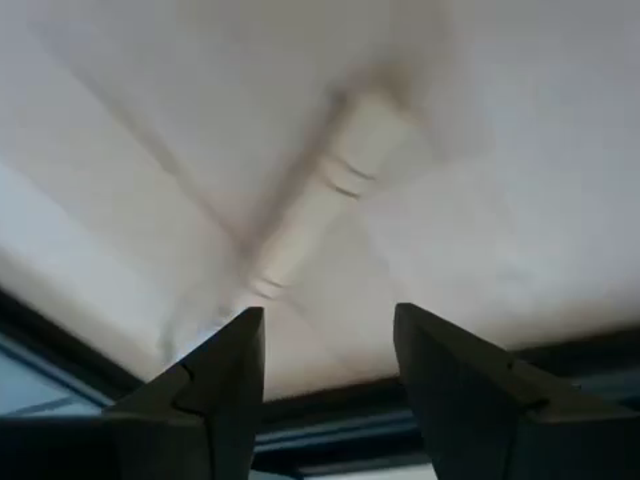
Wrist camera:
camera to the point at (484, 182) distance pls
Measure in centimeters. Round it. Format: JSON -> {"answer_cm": 15}
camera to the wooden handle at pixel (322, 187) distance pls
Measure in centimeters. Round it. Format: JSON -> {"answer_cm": 16}
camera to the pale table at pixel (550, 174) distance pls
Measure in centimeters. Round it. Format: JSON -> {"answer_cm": 15}
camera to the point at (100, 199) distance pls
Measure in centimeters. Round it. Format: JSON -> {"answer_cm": 16}
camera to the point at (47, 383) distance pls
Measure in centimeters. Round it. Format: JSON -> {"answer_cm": 22}
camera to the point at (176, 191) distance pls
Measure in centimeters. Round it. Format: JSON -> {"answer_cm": 16}
